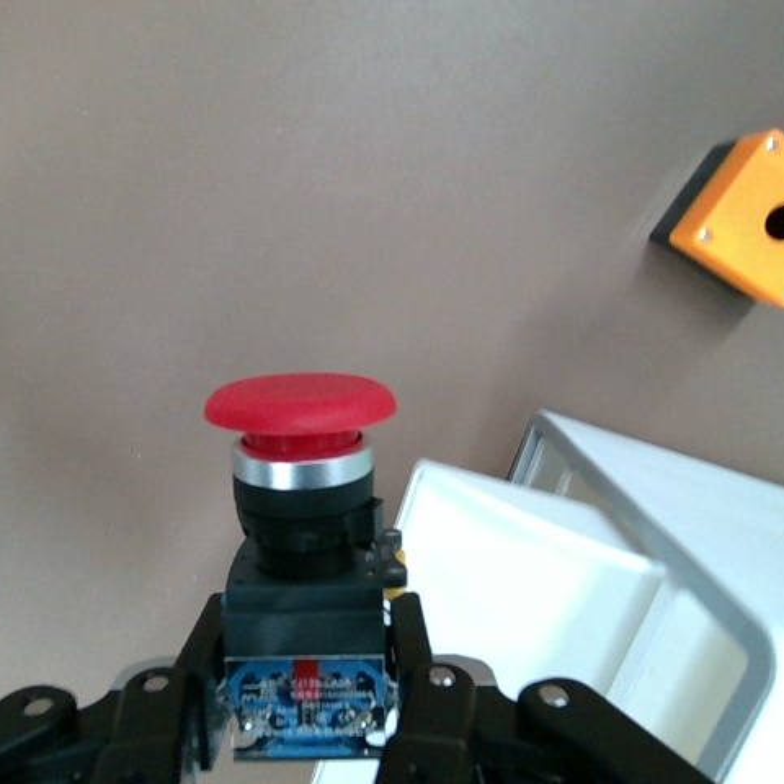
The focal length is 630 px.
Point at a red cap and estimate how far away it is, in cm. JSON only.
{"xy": [291, 415], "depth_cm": 12.2}
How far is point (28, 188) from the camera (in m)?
0.435
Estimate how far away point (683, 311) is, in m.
0.438
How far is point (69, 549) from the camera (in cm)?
51.1
